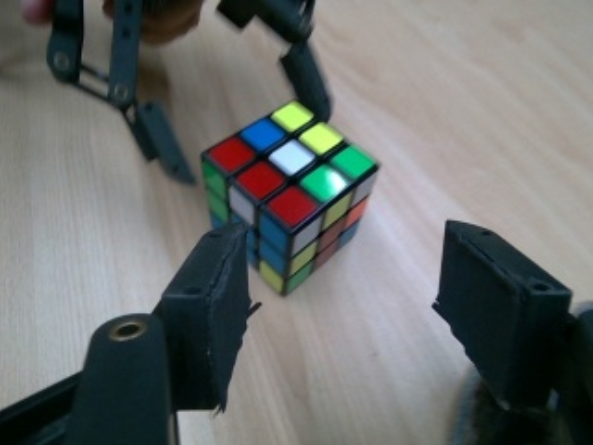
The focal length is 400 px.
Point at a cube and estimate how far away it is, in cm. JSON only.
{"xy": [290, 195], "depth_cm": 16.0}
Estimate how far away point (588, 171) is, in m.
0.272
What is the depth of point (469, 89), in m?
0.308
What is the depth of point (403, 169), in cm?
25.4
